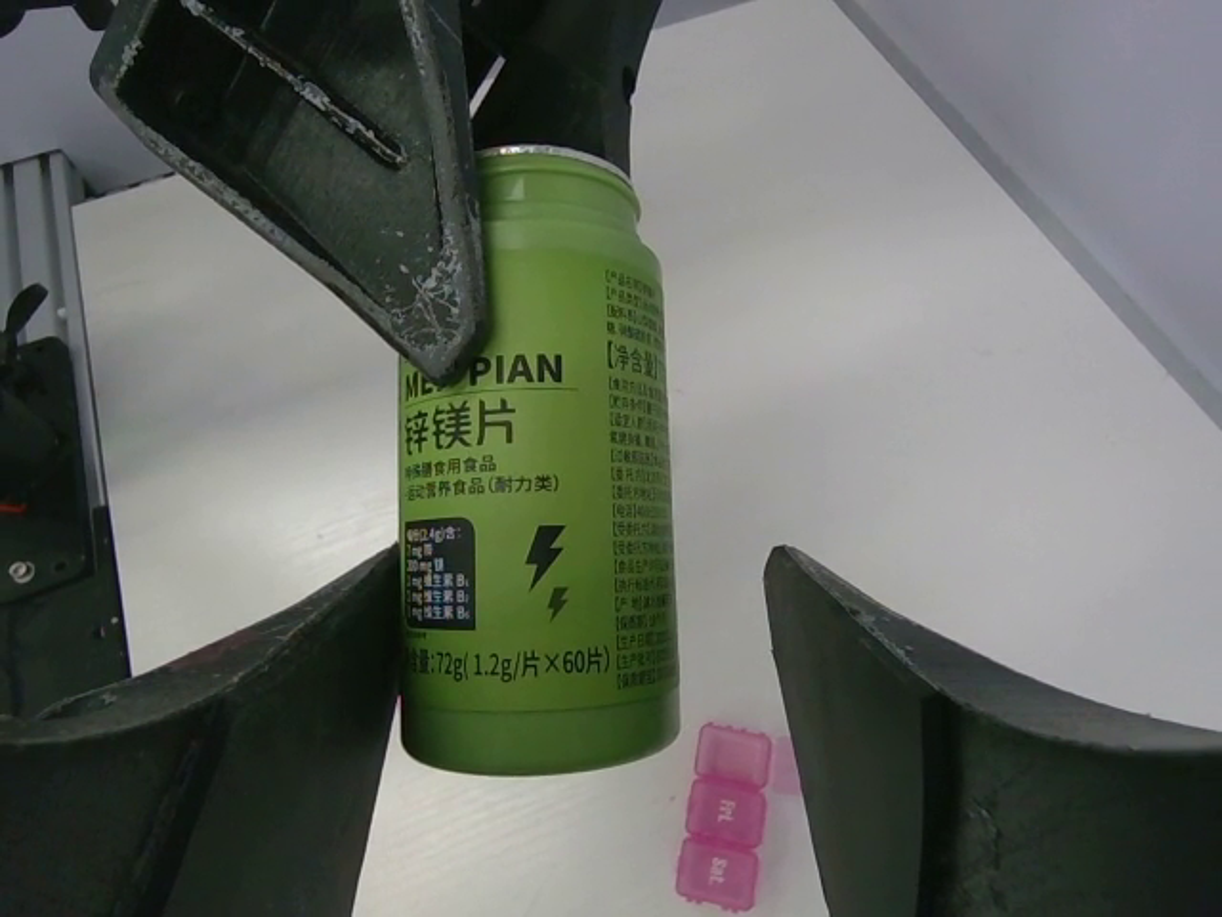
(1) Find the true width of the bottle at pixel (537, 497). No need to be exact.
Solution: About 5 centimeters across.
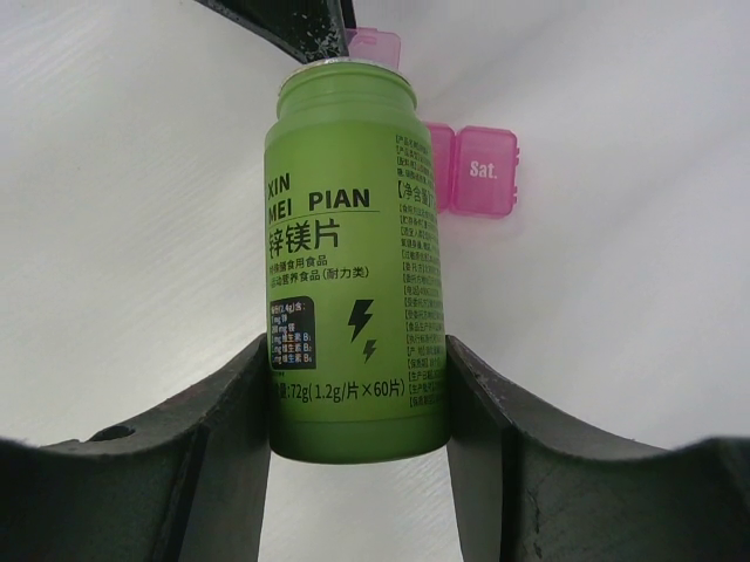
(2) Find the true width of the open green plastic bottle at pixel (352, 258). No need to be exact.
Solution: About 5 centimeters across.
